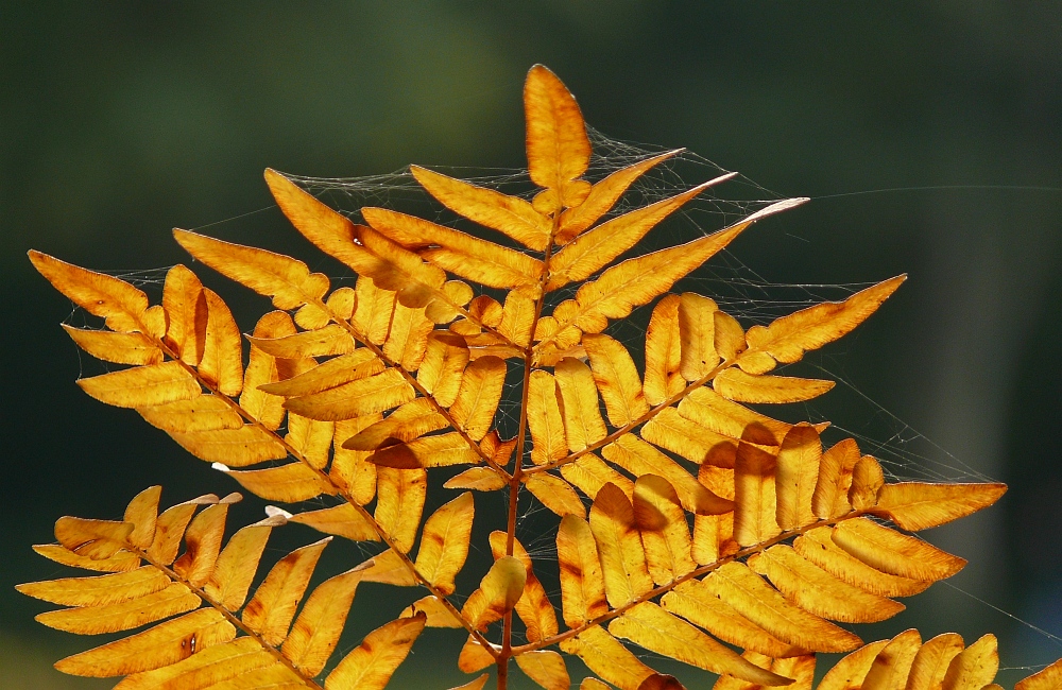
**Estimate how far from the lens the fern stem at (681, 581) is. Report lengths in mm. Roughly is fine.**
approximately 440 millimeters

